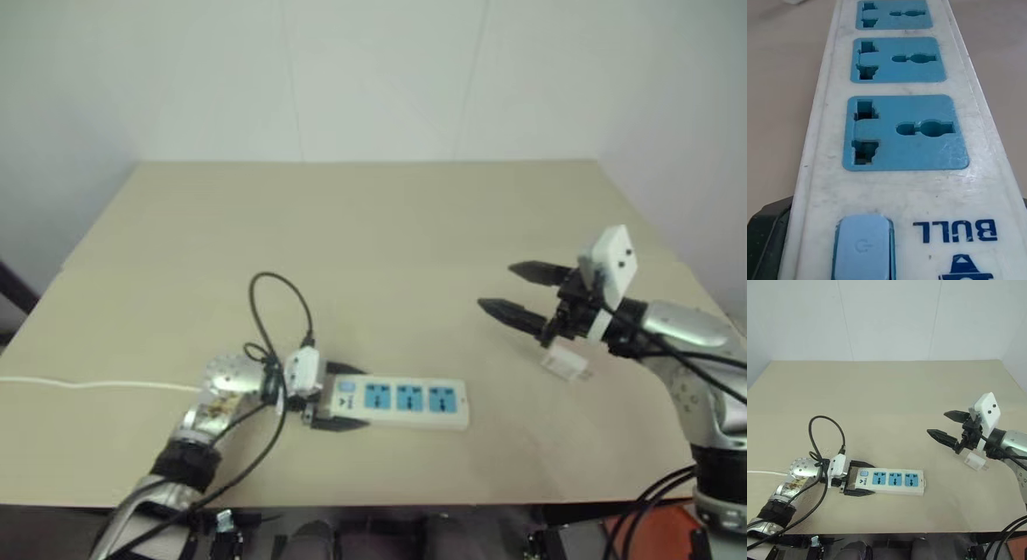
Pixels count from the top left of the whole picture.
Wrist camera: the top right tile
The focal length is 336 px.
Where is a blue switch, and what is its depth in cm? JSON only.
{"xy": [863, 258], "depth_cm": 6.5}
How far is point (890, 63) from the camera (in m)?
0.116
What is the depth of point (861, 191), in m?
0.077
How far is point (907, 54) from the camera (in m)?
0.120
